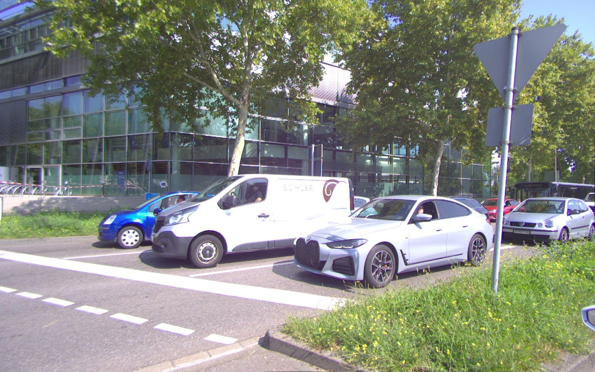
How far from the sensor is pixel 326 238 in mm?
4924

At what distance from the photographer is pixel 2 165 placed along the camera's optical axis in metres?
28.6

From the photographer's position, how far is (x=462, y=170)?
51.4 metres

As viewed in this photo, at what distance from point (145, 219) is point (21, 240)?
3839mm

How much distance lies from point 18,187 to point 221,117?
55.5 ft

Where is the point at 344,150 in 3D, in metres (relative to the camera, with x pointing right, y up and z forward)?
(5.11, 4.13, 34.65)

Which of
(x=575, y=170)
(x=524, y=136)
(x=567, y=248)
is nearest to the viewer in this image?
(x=567, y=248)

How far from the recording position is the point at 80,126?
2490cm

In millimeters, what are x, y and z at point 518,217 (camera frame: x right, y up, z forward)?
(6708, -854, 9344)

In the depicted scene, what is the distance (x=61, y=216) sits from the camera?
1169cm

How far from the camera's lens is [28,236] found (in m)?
8.97

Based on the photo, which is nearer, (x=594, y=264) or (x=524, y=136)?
(x=594, y=264)

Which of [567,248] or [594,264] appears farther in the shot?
[567,248]

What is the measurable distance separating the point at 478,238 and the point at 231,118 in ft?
48.4

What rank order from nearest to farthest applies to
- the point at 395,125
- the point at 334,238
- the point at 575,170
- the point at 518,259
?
the point at 334,238
the point at 518,259
the point at 395,125
the point at 575,170

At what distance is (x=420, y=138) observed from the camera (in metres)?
27.2

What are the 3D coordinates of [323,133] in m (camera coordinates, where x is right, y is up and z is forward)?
(2.71, 5.89, 34.06)

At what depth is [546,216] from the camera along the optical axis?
905 cm

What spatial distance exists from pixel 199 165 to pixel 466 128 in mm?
55905

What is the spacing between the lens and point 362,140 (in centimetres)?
2105

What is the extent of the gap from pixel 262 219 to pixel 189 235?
155 cm

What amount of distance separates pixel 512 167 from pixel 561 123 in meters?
8.28
